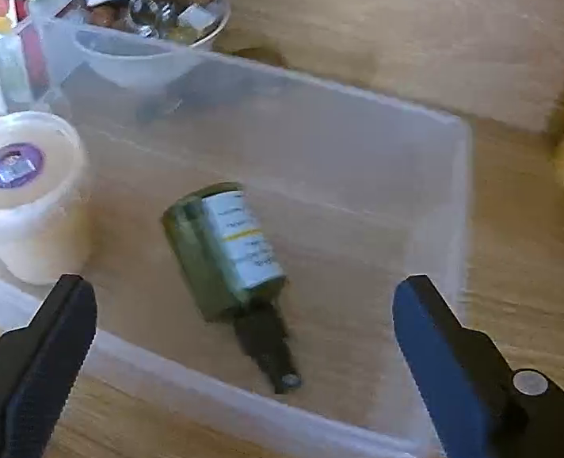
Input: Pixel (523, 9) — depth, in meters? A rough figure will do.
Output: about 0.26 m
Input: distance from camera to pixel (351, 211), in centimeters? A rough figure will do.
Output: about 28 cm
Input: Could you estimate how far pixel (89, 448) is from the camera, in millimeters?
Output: about 179 mm
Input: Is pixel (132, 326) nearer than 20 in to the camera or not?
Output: yep
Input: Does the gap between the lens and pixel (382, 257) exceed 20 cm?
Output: yep
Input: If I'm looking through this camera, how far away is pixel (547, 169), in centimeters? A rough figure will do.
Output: about 29 cm
